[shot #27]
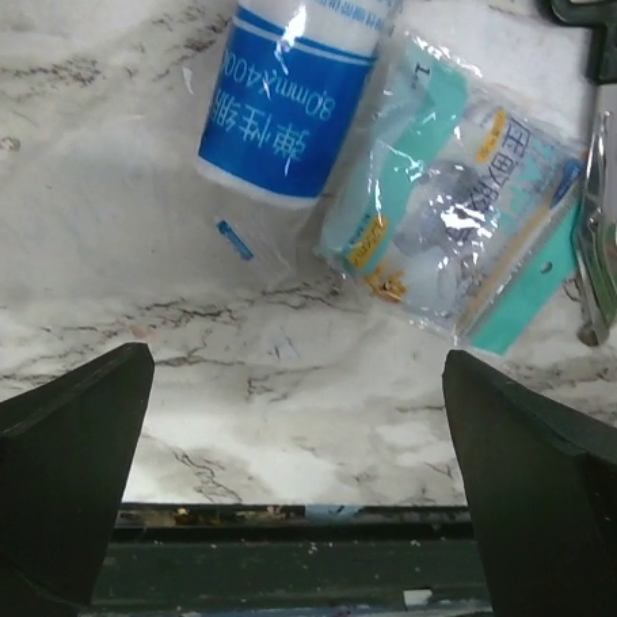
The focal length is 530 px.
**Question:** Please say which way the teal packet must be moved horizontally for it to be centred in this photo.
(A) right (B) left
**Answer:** B

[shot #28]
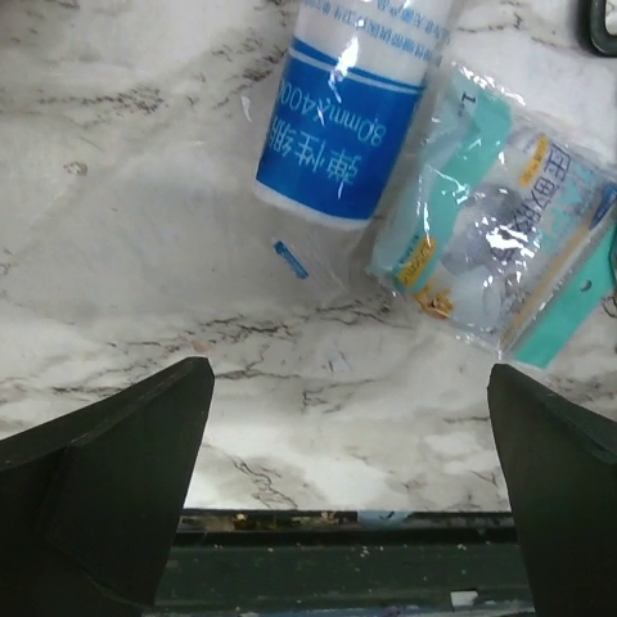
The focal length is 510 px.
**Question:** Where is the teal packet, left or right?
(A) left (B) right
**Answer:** B

